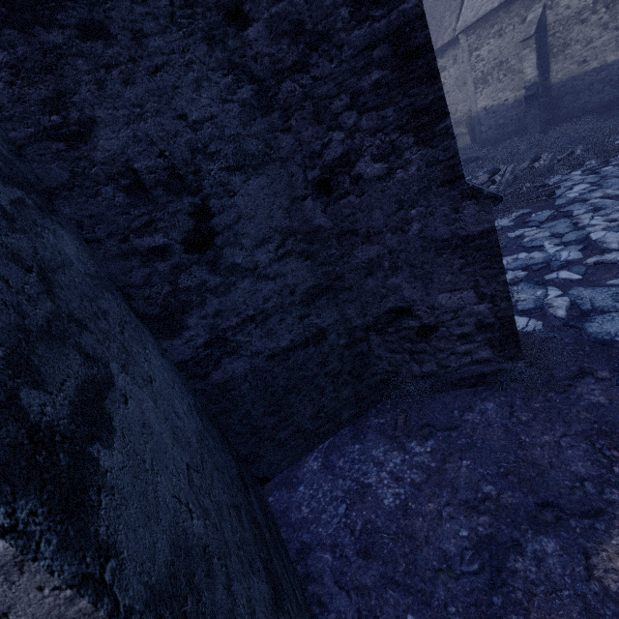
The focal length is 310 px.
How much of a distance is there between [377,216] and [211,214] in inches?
63.8

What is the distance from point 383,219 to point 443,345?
166cm

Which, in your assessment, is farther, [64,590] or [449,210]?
[449,210]

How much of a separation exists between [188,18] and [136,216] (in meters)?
1.64

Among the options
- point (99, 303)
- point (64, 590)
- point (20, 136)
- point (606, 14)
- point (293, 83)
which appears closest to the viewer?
point (64, 590)

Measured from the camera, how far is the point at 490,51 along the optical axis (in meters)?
18.0

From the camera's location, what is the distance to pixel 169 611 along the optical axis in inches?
37.1

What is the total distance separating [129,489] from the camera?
1111 mm

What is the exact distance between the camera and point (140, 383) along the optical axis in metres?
1.85

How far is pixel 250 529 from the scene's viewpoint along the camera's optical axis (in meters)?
2.25

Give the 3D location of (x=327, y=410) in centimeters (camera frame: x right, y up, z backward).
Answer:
(23, -127, -390)

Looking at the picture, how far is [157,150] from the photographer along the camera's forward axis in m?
2.62

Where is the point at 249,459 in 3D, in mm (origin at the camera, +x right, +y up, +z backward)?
(-705, -1753, -3607)

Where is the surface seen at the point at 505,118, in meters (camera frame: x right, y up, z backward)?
(12.06, 11.77, -19.06)

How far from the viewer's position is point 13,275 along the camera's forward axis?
47.7 inches

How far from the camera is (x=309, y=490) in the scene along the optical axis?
347 cm

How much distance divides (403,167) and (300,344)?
2097mm

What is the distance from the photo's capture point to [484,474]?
2.91 meters

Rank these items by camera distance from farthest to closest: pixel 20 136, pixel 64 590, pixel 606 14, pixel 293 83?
1. pixel 606 14
2. pixel 293 83
3. pixel 20 136
4. pixel 64 590

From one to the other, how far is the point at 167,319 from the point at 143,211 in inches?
38.7

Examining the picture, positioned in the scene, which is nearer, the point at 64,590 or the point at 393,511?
the point at 64,590

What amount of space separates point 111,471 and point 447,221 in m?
3.14

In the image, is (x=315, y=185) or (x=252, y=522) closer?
(x=252, y=522)
